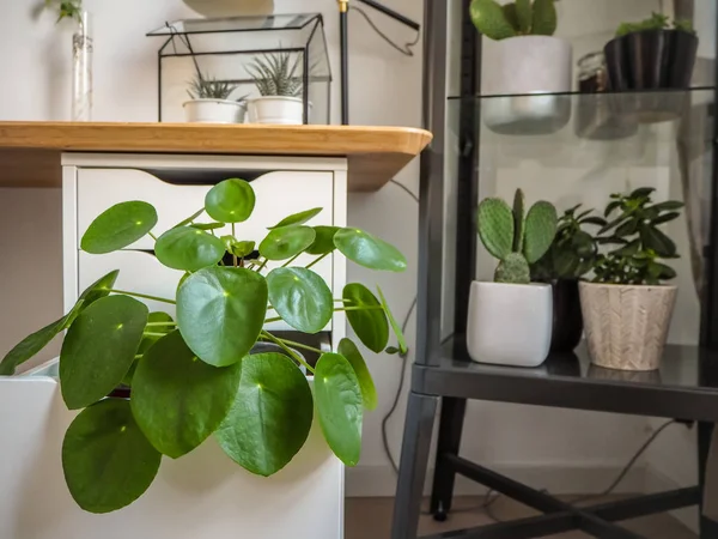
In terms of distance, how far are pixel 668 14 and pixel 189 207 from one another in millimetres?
903

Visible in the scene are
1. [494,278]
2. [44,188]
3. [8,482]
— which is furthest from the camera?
[44,188]

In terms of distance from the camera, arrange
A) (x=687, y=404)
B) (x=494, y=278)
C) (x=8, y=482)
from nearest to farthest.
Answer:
(x=8, y=482)
(x=687, y=404)
(x=494, y=278)

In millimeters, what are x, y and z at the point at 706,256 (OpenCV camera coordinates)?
(649, -23, 1108)

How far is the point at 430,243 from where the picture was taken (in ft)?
3.11

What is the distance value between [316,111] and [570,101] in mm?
520

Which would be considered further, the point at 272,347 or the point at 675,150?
the point at 675,150

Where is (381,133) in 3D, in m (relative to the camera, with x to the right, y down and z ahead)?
(0.03, -0.18, 0.79)

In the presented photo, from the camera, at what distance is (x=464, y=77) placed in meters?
1.06

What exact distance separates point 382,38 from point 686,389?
95 centimetres

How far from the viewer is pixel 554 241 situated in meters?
1.07

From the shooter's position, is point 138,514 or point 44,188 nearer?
point 138,514

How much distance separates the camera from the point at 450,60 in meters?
0.98

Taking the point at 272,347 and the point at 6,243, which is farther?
the point at 6,243

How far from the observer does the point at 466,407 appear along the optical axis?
1.37 meters

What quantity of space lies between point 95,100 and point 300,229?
894 mm

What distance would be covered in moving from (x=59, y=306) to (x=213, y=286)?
932 mm

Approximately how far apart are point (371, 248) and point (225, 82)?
77 centimetres

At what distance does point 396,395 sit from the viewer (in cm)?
140

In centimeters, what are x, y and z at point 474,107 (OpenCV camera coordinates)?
(21, -29, 107)

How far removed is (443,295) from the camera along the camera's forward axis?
100 centimetres

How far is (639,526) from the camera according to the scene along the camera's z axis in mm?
1224

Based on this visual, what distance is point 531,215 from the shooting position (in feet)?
3.35
